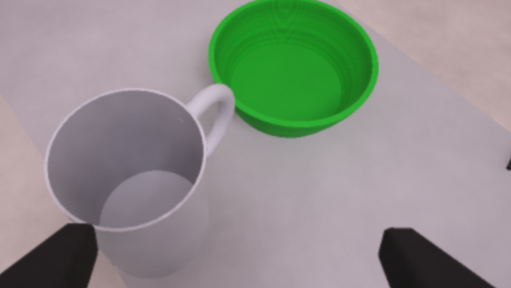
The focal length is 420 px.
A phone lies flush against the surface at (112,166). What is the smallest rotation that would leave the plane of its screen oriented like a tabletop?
89°.
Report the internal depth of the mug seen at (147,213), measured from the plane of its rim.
91 mm.
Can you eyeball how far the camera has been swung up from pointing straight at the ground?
29°.
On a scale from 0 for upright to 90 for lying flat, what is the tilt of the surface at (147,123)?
1°.
